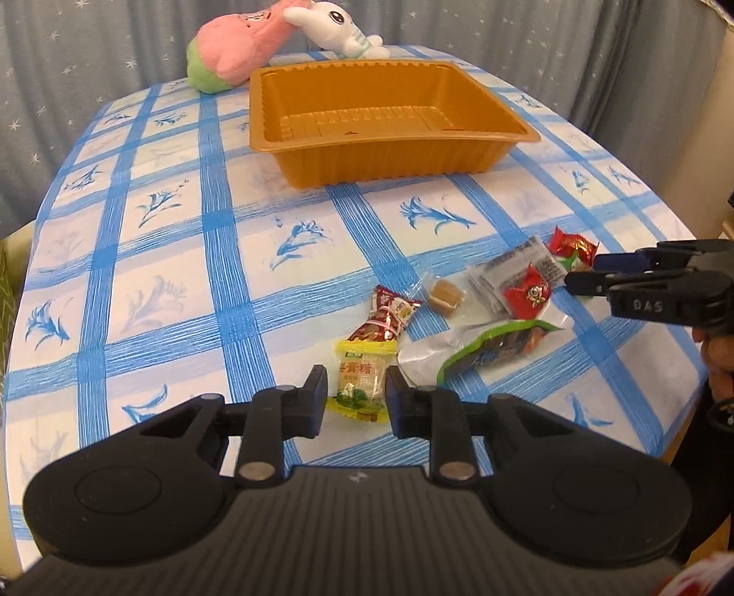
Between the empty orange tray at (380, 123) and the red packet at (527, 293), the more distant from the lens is the empty orange tray.
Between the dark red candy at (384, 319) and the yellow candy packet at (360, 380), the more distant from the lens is the dark red candy.
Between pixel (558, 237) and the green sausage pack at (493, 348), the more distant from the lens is pixel (558, 237).
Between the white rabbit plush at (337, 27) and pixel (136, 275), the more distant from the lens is the white rabbit plush at (337, 27).
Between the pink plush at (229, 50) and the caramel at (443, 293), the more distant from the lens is the pink plush.
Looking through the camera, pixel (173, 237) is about 26.4cm away.
